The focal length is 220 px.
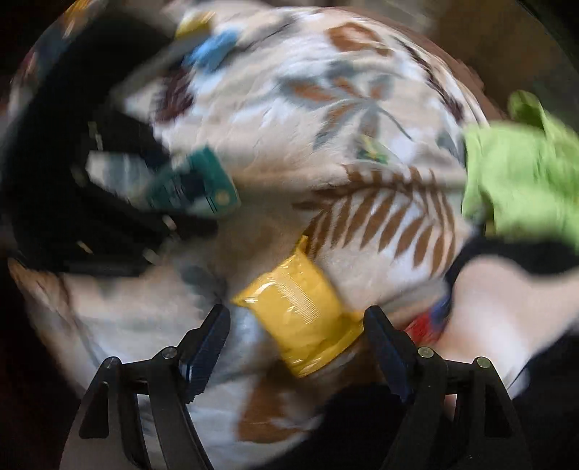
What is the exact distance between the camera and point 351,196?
0.572 ft

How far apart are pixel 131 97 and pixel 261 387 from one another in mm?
349

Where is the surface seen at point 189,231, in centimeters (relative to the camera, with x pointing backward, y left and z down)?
(-13.2, 6.8, -1.1)

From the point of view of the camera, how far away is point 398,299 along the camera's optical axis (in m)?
0.162

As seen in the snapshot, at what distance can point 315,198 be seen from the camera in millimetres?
172

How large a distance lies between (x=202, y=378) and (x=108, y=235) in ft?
0.241

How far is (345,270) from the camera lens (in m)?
0.165

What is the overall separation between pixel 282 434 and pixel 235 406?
0.141 ft

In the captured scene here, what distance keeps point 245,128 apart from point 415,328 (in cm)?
22.5

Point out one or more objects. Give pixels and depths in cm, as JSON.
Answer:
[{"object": "yellow packet", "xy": [300, 310], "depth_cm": 12.9}]

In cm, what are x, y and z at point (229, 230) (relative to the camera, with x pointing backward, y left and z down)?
(-16.2, 4.9, -1.3)

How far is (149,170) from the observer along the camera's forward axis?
0.525 ft

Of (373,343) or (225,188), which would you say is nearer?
(373,343)

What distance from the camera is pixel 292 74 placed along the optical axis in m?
0.189

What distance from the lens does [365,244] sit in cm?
17.0

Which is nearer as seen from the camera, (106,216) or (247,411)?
(106,216)

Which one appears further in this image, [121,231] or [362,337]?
[362,337]

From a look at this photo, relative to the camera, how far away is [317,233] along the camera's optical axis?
0.551 feet
